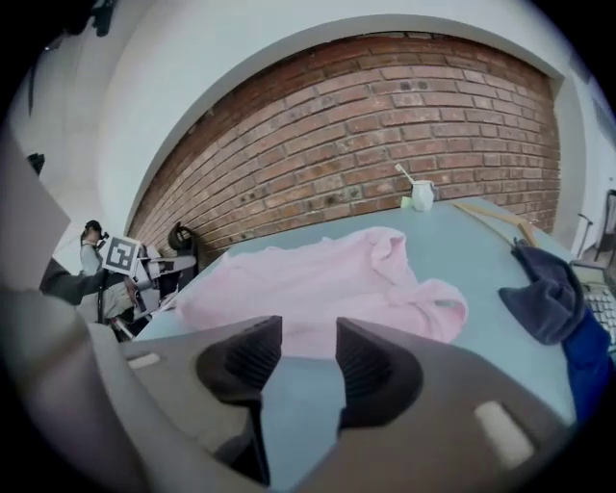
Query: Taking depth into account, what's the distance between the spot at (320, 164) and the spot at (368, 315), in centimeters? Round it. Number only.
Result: 52
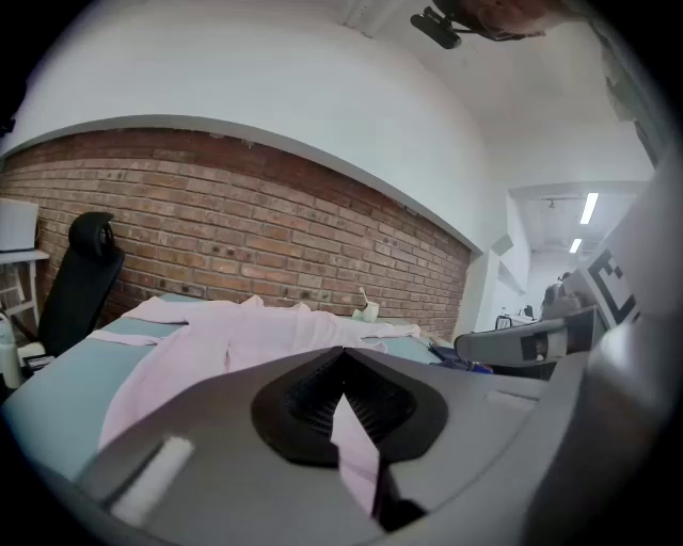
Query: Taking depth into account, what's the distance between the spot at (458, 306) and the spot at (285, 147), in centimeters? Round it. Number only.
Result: 181
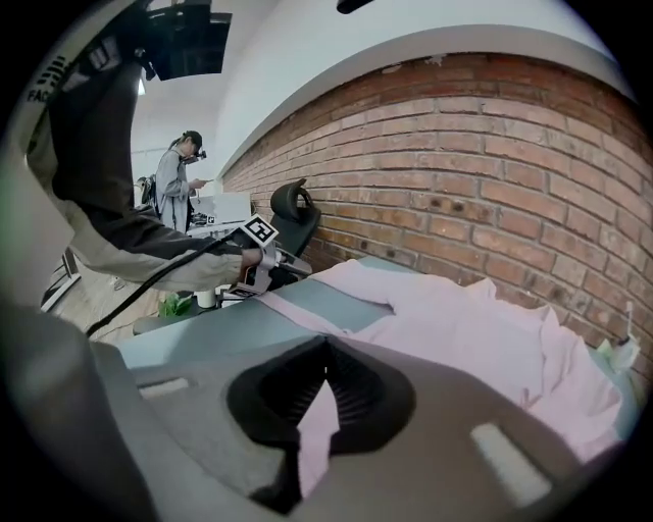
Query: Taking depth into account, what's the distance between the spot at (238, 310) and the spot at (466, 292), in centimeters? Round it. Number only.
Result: 51
